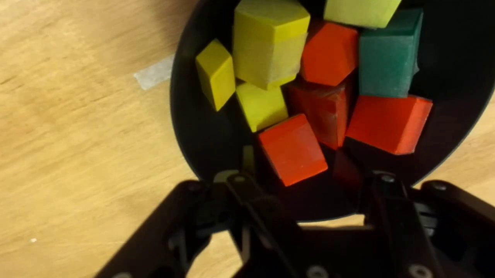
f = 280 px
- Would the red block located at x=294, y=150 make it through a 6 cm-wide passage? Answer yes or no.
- yes
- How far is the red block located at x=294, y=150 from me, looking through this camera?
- approximately 18 cm
